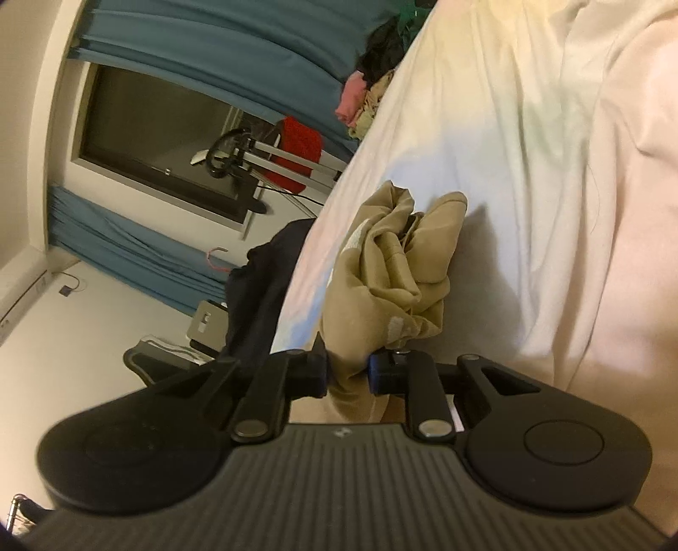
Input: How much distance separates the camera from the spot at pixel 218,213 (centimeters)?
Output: 191.7 cm from the camera.
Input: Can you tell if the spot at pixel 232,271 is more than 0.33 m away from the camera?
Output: Yes.
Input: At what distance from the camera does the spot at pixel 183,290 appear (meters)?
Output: Roughly 2.057 m from the viewpoint.
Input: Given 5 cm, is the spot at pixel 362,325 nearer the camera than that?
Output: No.
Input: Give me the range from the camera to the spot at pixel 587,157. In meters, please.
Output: Somewhere near 0.129 m.
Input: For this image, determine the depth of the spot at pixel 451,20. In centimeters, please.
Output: I'd estimate 34.9 cm.
